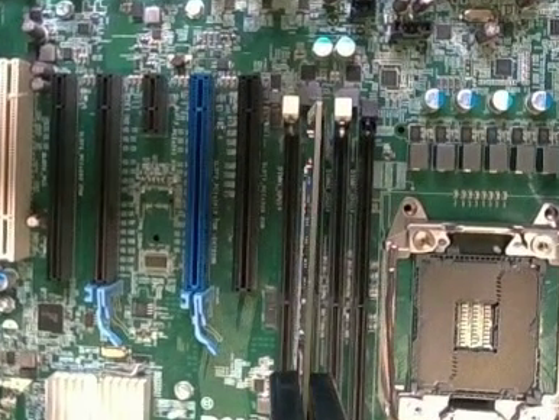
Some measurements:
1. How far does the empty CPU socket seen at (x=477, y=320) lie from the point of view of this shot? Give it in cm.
Roughly 24 cm
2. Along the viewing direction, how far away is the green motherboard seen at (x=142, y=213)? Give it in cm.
Roughly 25 cm
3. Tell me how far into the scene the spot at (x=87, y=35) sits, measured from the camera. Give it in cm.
Roughly 24 cm
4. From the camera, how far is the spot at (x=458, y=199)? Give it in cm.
Roughly 24 cm
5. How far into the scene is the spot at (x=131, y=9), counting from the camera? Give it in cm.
Roughly 24 cm
